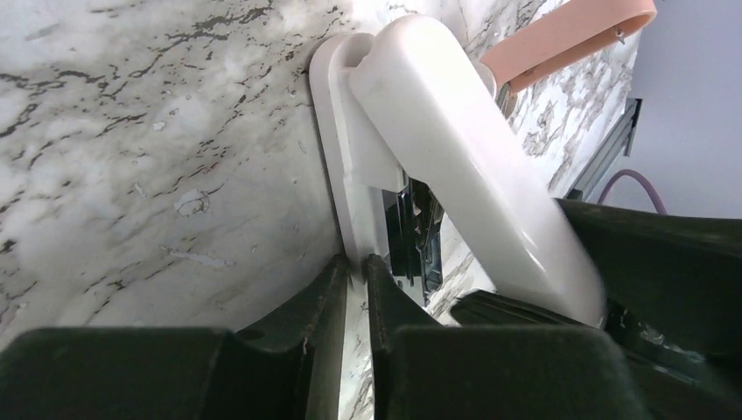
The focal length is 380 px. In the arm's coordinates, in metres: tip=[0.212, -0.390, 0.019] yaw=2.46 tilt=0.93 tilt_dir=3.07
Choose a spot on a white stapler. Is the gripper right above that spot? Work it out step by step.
White stapler: pixel (455, 149)
Going straight down, the gripper lands at: (343, 256)
Gap right in the picture ~ -0.008 m, ignoring height (the point only appears right of the landing spot because of the viewpoint)
Gap up in the picture ~ 0.053 m
Picture right, in the arm's axes = (cos(yaw), sin(yaw)) = (cos(2.46), sin(2.46)) = (-0.777, 0.630)
Picture up, in the arm's axes = (-sin(yaw), cos(yaw)) = (-0.630, -0.777)
Move = gap right * picture right + gap up * picture up = -0.008 * (-0.777, 0.630) + 0.053 * (-0.630, -0.777) = (-0.027, -0.046) m
Target = tip + move = (0.212, -0.390) + (-0.027, -0.046) = (0.185, -0.436) m
Length of the move = sqrt((-0.027)**2 + (-0.046)**2) = 0.053 m
Lined up (within 0.02 m)? 0.053 >= 0.02, so no
